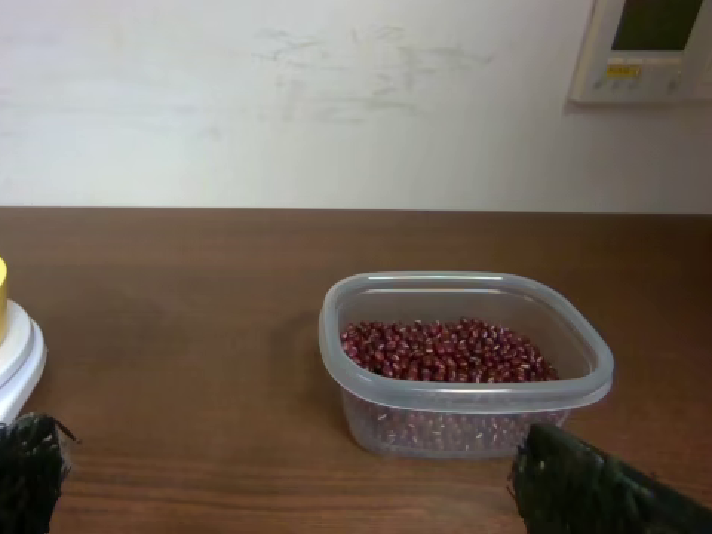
The side offset from the fingertips to the tub @ <454, 401> works out to 8.0 centimetres right.
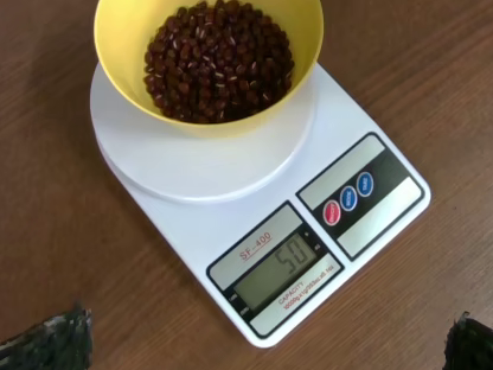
The side offset from the fingertips to the display works out to 0.2 centimetres right.
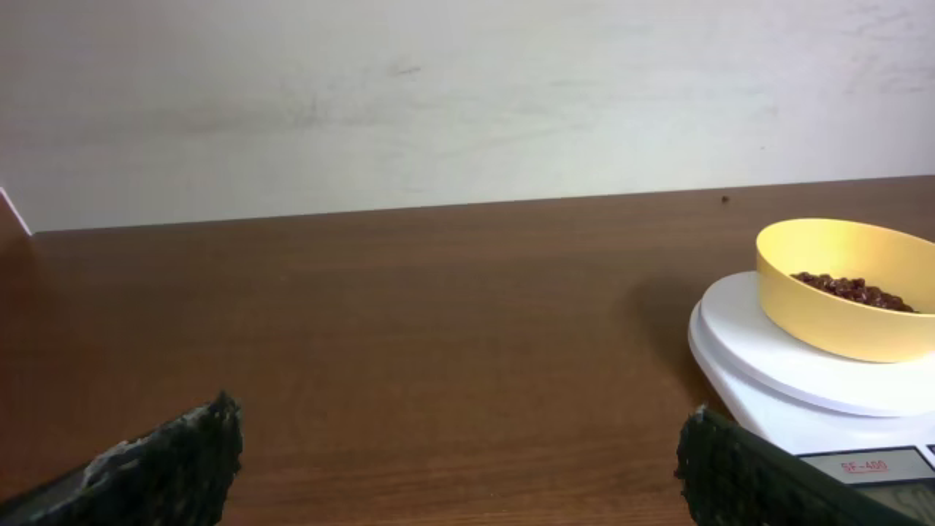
The side offset from the fingertips to the bowl @ <840, 314> works out to 21.1 centimetres right.
